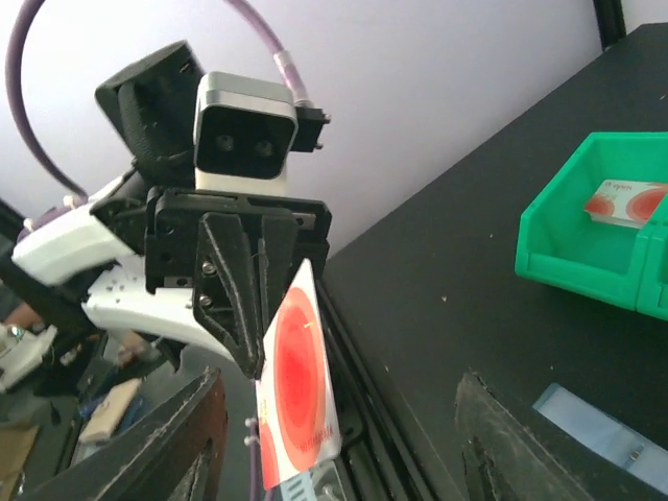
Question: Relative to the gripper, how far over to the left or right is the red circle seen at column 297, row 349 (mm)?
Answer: 13 left

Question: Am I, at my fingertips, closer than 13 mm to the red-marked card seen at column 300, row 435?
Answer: no

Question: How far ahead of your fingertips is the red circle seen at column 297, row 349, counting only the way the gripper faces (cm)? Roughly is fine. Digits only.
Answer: 3

